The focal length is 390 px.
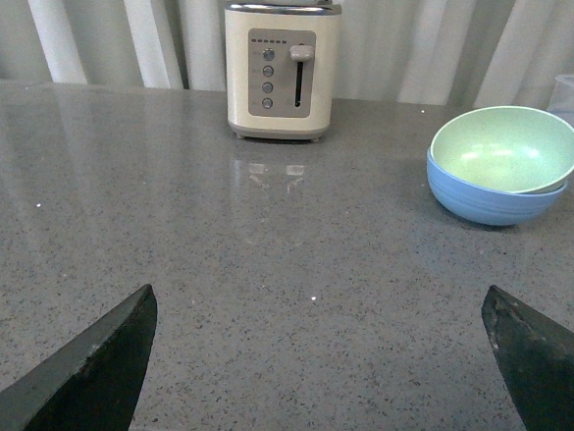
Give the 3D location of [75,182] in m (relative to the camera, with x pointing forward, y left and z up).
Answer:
(0.449, 0.247, 0.039)

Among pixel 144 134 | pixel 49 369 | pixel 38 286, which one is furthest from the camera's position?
pixel 144 134

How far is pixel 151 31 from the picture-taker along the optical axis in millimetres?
719

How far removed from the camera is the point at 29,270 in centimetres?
31.9

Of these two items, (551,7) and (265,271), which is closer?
(265,271)

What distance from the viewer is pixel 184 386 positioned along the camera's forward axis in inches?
9.26

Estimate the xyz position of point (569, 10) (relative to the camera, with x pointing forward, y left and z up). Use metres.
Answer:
(0.694, -0.496, 0.360)

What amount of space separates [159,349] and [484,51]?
30.46 inches

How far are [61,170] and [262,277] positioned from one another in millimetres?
314

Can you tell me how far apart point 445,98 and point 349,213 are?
481mm

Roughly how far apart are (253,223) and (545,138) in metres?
0.319

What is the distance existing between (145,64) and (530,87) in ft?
2.466

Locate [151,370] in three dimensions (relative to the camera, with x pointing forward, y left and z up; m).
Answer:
(0.244, 0.085, -0.098)

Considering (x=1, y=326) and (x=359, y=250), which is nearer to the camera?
(x=1, y=326)

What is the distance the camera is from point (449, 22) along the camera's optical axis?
702mm

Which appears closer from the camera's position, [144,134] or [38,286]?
[38,286]

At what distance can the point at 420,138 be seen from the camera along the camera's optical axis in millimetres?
625

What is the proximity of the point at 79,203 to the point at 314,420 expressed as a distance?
1.082 ft

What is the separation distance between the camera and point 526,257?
36.6 cm

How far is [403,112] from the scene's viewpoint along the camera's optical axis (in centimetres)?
74.2

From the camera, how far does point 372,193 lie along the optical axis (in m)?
0.462

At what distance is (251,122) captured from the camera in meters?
0.549

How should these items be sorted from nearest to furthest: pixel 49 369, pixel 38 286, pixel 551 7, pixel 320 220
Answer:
pixel 49 369, pixel 38 286, pixel 320 220, pixel 551 7
